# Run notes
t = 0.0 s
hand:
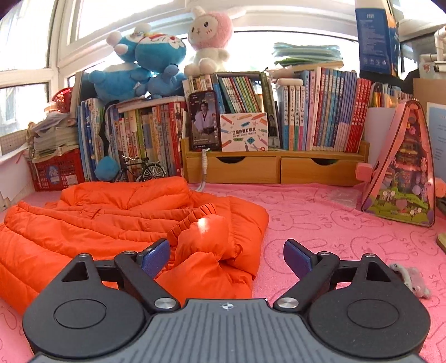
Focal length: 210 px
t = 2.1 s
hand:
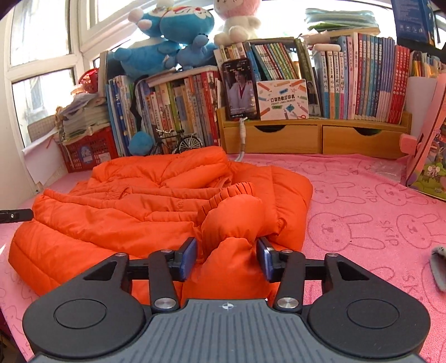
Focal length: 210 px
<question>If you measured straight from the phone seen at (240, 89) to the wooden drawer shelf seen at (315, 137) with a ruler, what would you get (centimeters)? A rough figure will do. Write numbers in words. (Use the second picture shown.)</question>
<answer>Twenty-two centimetres.</answer>
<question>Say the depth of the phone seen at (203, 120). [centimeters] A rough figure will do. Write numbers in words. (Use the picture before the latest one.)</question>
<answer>Fifty-three centimetres.</answer>
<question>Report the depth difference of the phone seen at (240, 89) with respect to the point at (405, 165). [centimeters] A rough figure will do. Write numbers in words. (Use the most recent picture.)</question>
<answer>Fifteen centimetres.</answer>
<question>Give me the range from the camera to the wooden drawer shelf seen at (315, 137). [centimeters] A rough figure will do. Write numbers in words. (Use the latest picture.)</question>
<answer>Forty-four centimetres.</answer>
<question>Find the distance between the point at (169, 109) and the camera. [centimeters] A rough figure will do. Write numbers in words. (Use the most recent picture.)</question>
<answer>Fifty-five centimetres.</answer>
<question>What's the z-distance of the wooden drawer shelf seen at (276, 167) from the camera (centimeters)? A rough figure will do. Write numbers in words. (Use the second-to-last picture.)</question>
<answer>Fifty-one centimetres.</answer>
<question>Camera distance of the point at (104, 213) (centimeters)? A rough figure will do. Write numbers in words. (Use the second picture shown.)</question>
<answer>Seventeen centimetres.</answer>
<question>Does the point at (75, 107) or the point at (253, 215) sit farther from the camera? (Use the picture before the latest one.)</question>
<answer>The point at (75, 107).</answer>
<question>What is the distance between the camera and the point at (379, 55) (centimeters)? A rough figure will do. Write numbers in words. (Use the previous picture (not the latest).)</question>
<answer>Thirty-four centimetres.</answer>
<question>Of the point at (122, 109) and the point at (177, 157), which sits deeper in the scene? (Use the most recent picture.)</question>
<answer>The point at (122, 109).</answer>
